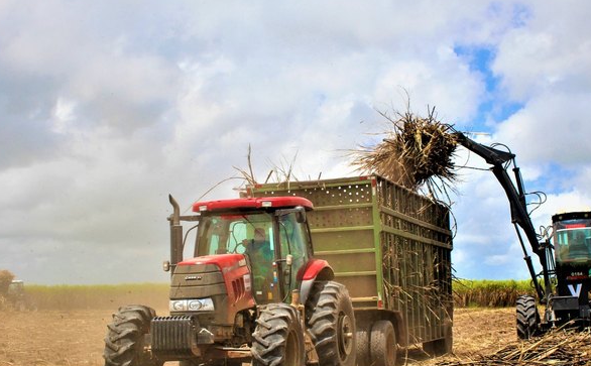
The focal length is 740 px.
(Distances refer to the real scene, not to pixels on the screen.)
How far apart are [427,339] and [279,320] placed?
6.34 meters

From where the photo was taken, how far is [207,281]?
843 centimetres

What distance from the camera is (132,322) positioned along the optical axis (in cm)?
864

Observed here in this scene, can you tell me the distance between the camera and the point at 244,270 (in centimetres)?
911

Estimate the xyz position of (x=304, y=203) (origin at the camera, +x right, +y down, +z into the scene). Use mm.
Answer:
(113, 269, 9875)

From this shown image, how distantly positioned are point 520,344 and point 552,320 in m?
3.78

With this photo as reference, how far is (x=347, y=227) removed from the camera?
11635 mm

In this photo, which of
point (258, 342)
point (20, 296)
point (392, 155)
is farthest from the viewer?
point (20, 296)

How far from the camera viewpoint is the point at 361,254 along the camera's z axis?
11515 mm

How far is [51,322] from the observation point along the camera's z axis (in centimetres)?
2838

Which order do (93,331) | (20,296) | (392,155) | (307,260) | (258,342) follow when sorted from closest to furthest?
1. (258,342)
2. (307,260)
3. (392,155)
4. (93,331)
5. (20,296)

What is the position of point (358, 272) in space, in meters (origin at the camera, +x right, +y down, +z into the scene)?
(0.97, 1.39, 11.51)

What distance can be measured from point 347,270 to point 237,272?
10.3ft

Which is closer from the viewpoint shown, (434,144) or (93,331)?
(434,144)

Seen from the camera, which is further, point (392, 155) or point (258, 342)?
point (392, 155)

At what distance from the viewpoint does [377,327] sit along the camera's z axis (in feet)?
37.6

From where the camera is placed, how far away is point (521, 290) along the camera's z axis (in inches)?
1327

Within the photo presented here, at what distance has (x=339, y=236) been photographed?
11.7m

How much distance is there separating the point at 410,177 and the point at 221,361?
6196 millimetres

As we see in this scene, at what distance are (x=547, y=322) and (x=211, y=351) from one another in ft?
28.0

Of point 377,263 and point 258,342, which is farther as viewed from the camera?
point 377,263

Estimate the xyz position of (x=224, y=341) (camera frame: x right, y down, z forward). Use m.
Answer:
(-0.83, 1.86, 8.66)

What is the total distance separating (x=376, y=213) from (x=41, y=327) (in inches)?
700
